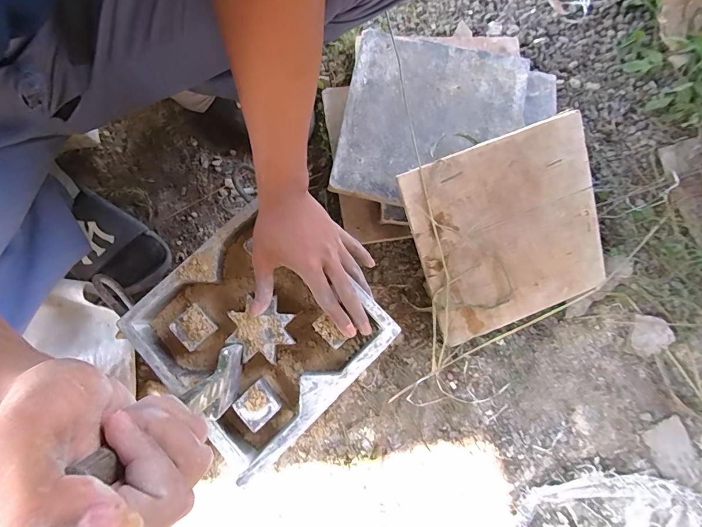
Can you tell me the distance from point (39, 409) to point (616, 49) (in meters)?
0.840

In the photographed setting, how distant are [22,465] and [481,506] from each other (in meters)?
0.566

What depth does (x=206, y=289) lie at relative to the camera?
0.466 m

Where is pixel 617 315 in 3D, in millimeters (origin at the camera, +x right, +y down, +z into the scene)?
(380, 72, 594)

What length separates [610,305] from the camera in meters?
0.599

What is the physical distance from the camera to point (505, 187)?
505 millimetres

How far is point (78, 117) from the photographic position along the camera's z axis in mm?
390

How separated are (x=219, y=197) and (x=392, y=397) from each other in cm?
39.1

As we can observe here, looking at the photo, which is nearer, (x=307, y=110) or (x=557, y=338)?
(x=307, y=110)

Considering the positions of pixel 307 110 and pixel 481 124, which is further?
pixel 481 124

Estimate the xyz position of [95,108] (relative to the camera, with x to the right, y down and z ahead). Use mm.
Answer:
(-278, -168, 392)

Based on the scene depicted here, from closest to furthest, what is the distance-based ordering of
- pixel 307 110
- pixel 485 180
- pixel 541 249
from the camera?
pixel 307 110 → pixel 485 180 → pixel 541 249

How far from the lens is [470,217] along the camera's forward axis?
1.665 ft

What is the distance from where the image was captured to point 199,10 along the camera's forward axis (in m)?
0.320

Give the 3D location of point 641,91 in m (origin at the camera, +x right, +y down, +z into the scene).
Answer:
(0.460, -0.275, 0.639)

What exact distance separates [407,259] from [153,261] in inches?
14.64

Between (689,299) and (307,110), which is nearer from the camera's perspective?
(307,110)

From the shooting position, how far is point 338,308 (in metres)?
0.427

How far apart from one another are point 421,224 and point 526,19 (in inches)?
16.56

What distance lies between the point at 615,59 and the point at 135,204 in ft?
2.613

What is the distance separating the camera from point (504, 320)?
0.566m

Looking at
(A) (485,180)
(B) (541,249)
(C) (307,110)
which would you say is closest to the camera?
(C) (307,110)

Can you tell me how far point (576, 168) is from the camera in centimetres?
51.3
